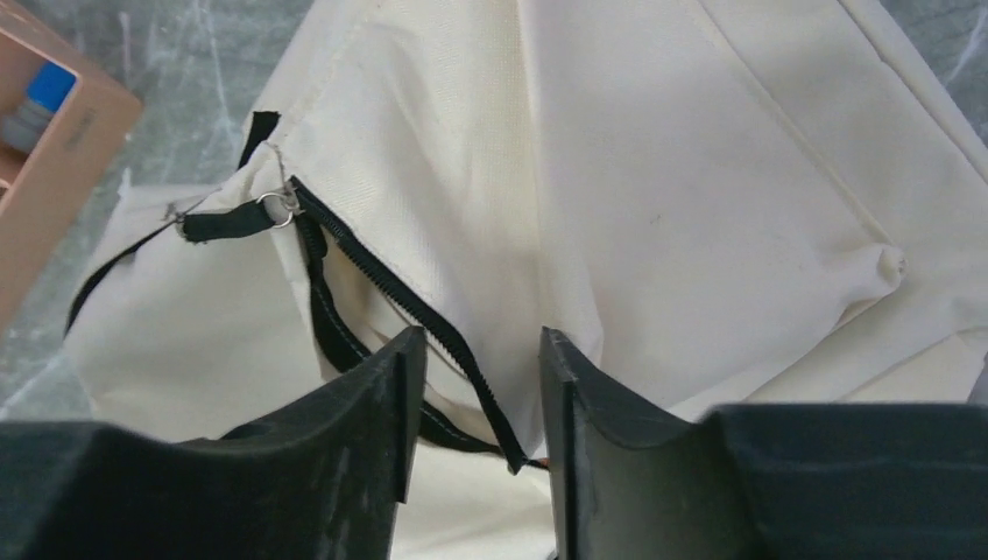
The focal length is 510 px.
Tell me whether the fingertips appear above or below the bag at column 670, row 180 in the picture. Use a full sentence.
The fingertips appear below the bag at column 670, row 180 in the picture.
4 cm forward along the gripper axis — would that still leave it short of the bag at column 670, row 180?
Yes.
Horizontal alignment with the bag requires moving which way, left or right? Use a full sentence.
The side of the gripper that the bag is on is the right.
